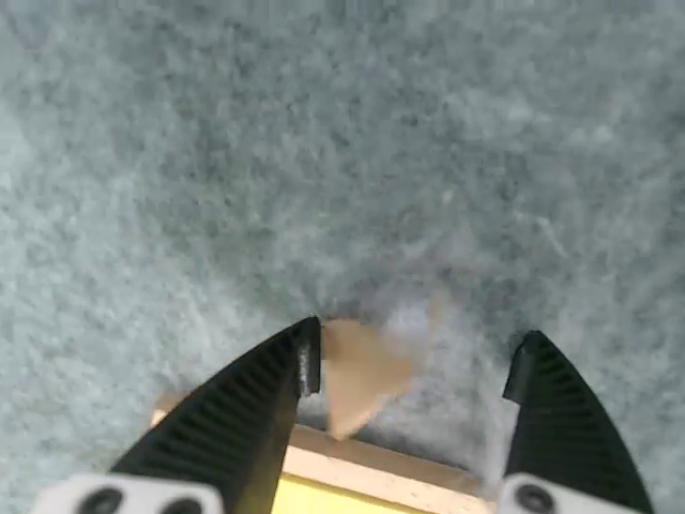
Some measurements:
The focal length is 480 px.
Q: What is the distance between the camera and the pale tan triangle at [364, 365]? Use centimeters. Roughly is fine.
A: Close to 12 cm.
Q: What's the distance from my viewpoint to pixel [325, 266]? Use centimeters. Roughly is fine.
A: About 12 cm from the camera.
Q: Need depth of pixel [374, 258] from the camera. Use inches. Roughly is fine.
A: I'd say 5 in.
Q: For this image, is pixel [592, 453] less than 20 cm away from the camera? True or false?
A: true
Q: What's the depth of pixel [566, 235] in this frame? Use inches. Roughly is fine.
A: It's about 4 in away.
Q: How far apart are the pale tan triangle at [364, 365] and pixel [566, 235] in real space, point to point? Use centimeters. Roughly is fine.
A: I'd say 6 cm.
